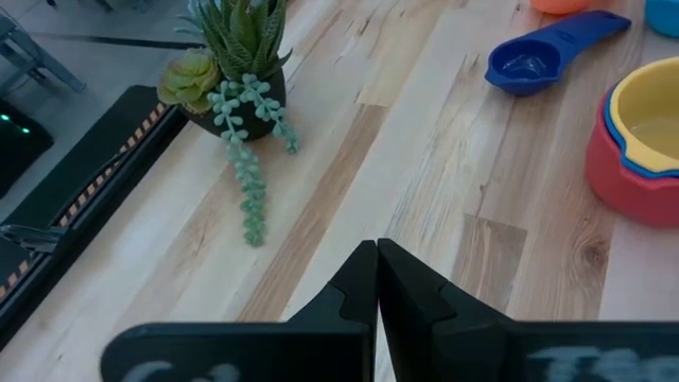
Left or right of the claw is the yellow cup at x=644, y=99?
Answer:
right
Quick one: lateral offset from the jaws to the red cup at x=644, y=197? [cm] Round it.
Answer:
15 cm right
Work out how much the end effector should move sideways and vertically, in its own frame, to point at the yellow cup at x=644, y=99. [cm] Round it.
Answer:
17 cm right and 4 cm up
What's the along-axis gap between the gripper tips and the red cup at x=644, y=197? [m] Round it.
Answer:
~0.07 m
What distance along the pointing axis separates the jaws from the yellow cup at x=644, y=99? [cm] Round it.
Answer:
~11 cm
